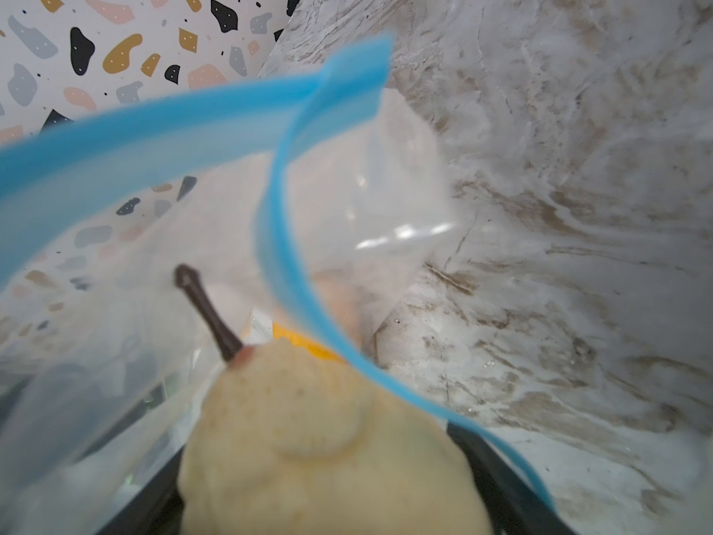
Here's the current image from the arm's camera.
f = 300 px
Query: Is the distance from the camera to the point at 449,40 greater than the distance to the point at 226,71?
Result: no
Query: Does the camera see the point at 433,344 at a greater distance than the point at 449,460?
Result: yes
Query: Estimate the true distance between the point at 226,71 and the point at 449,460. Report lengths in centimeters. Roughly is fine. Tell me briefly.
Result: Looks like 58 centimeters.
Query: Of the point at 508,142 and the point at 135,91, which one is farther from the camera? Tell me briefly.
Result: Farther: the point at 135,91
Query: Estimate the true distance between the point at 449,40 and the point at 135,91. Report lengths in centimeters. Roughly is fine. Tell me briefly.
Result: roughly 44 centimeters
Query: What's the depth to the point at 106,108 (centimeters)? Roughly is fine. Tell me briefly.
Result: Roughly 41 centimeters from the viewpoint.
Query: Not the pixel distance, the real one: how far is the point at 106,108 from the point at 508,142 (centimeters)? Roughly is fine. Tell me briefly.
Result: Approximately 53 centimeters.
